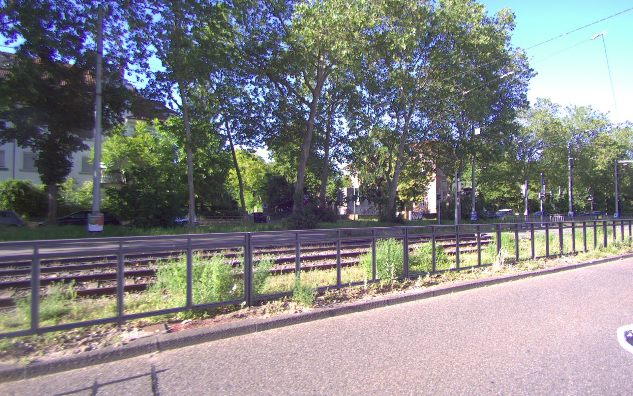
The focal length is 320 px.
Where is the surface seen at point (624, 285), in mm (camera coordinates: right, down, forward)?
(5724, 1531, 6075)

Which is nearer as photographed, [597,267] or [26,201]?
[597,267]

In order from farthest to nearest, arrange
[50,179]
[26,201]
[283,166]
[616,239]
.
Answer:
[283,166] → [26,201] → [50,179] → [616,239]

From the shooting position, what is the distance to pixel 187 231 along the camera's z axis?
60.7 ft

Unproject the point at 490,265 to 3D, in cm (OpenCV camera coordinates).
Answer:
(367, 133, 693)

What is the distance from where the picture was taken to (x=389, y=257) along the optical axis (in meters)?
5.77

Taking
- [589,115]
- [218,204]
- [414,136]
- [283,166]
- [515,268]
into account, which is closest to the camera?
[515,268]

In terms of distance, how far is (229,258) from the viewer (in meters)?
9.79

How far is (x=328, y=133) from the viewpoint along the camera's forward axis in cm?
3029

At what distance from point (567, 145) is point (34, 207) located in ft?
230

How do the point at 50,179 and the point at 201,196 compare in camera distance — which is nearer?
the point at 50,179

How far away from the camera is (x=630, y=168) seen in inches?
2438

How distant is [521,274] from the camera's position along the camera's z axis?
657 cm

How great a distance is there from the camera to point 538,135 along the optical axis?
4492 centimetres

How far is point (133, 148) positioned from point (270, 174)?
21641 millimetres

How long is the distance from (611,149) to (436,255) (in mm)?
71583

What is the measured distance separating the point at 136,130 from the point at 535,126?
49612 mm

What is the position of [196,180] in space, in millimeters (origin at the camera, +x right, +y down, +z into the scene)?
(-13006, -2067, 34496)

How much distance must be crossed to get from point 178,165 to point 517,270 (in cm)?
3274

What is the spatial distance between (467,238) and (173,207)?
17.5m

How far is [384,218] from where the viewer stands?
28.4 metres

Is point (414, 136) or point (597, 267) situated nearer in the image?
point (597, 267)

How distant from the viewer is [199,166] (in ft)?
115
